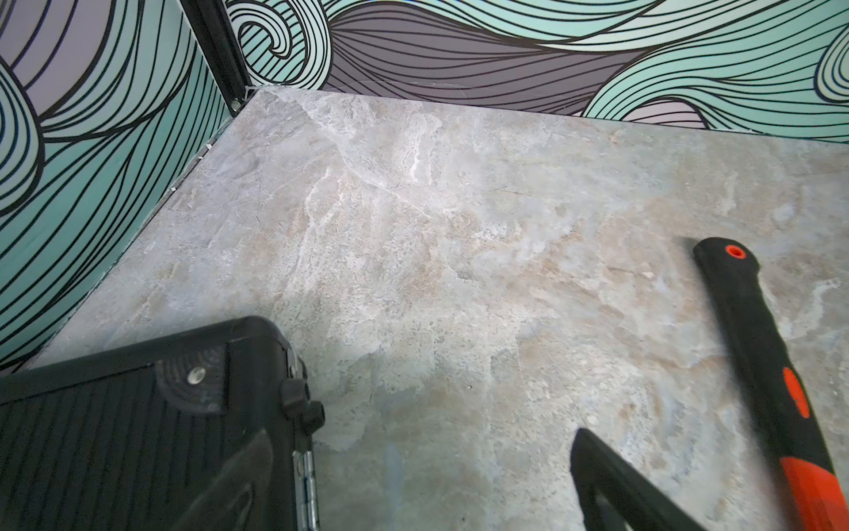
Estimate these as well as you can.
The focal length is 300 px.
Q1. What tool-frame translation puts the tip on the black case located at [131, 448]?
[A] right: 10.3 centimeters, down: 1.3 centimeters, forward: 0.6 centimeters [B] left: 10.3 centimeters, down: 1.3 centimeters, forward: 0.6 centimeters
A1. [B] left: 10.3 centimeters, down: 1.3 centimeters, forward: 0.6 centimeters

